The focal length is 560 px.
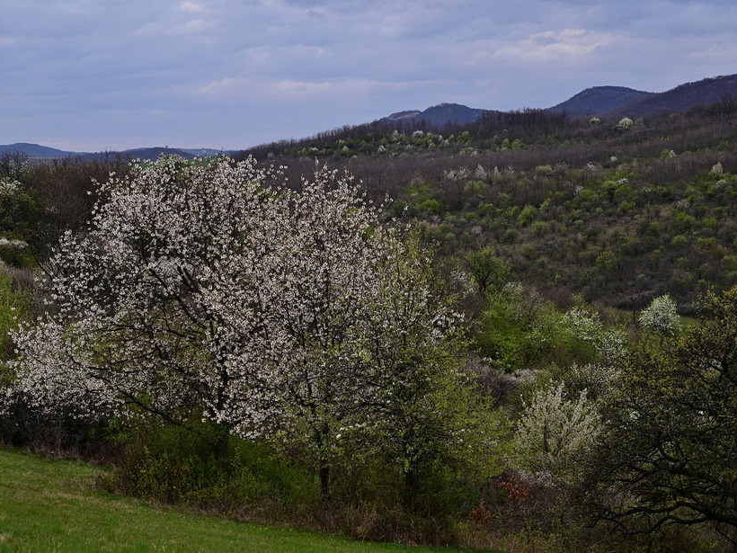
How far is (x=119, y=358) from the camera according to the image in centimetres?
2242

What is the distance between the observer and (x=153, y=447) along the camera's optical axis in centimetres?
2043

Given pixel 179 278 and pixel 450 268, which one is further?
pixel 450 268

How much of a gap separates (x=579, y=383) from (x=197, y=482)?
2450cm

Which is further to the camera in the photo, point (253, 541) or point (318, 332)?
point (318, 332)

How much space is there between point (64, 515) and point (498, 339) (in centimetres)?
3217

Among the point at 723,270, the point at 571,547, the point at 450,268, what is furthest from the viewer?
the point at 723,270

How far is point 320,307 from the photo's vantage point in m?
19.7

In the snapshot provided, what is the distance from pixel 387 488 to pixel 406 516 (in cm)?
132

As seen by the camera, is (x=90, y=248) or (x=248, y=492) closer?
(x=248, y=492)

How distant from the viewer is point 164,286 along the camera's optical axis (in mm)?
20936

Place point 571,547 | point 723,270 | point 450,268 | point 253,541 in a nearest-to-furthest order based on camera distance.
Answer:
1. point 253,541
2. point 571,547
3. point 450,268
4. point 723,270

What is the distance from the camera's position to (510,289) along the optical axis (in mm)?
47471

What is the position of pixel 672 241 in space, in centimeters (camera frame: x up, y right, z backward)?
(443, 3849, -6937)

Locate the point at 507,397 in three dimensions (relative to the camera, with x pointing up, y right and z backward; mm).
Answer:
(-7527, 8629, -34578)

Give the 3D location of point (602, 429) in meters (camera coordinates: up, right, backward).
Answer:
(-4.94, 7.58, -17.86)

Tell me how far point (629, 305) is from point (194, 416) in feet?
172

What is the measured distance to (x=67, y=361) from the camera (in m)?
20.7

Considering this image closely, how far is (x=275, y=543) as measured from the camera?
14.6 metres

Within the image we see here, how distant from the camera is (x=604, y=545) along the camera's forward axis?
17.6 meters

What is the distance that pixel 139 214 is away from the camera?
20954 millimetres

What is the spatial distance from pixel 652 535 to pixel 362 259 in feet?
44.3

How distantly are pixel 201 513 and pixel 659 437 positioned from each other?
547 inches
